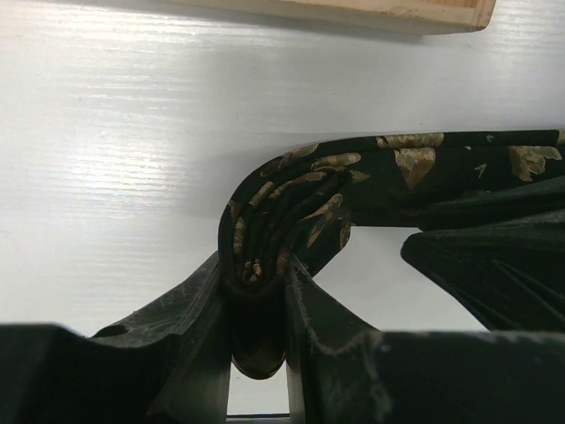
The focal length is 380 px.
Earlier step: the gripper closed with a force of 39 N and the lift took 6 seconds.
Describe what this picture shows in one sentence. Dark gripper fingers are at a bunched, dark patterned cloth on a white surface, with part of a light wooden object at the top edge and another dark gripper-like shape at the right.
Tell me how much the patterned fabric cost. I can't tell what the fabric cost from a photo.
What's the camera depth reading for the spot near [438, 150] in inches? No need to be exact. Leave out the unit. 8
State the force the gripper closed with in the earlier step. The gripper closed with a force of 39 N.
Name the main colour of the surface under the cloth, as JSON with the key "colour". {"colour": "white"}
